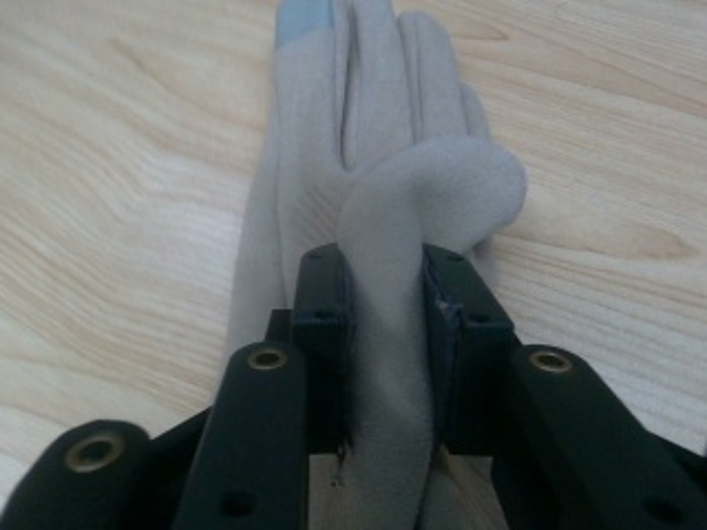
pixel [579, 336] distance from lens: 119 millimetres
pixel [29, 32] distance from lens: 163 millimetres
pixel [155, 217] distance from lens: 130 millimetres
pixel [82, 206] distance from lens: 131 millimetres
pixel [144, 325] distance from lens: 116 millimetres
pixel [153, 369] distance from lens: 111 millimetres
